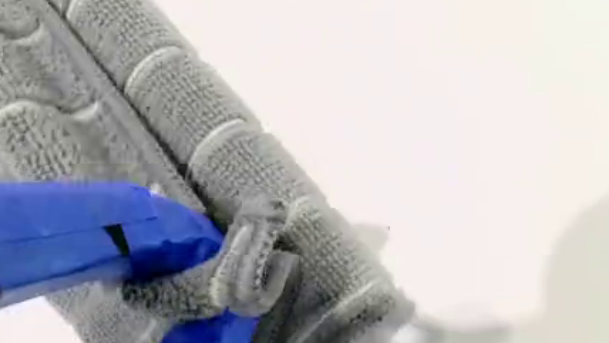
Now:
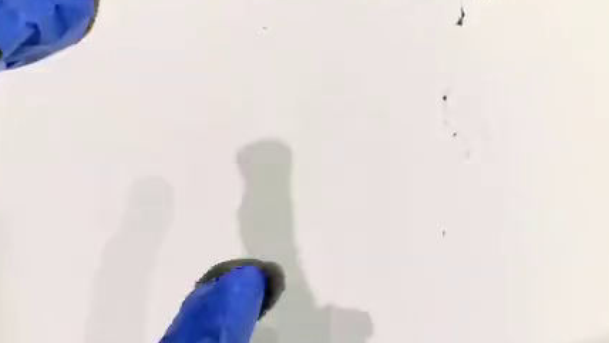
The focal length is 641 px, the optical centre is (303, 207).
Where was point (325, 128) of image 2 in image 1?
[403, 202]
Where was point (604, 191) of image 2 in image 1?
out of view
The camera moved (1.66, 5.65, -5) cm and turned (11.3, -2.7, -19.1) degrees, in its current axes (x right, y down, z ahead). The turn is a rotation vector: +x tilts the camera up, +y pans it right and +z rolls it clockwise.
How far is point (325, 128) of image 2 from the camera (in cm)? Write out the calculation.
In image 1: (403, 202)
Lens distortion: small
With the camera's turn undone = (403, 202) rotated by (-11.3, 2.7, 19.1) degrees = (411, 368)
Disparity in y = 368 - 128 = 240 px
Pixels from centre = 368 - 207 = 161 px
Depth = (focal length · move down - pixels from centre · move ahead) / disparity = (641 · 5.65 - 161 · (-5)) / 240 = (3621.65 - (-805)) / 240 = 4426.65 / 240 = 18.4 cm
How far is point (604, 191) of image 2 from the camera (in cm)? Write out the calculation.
In image 1: out of view, so can't triangulate
Estimated depth ≈ 14.9 cm
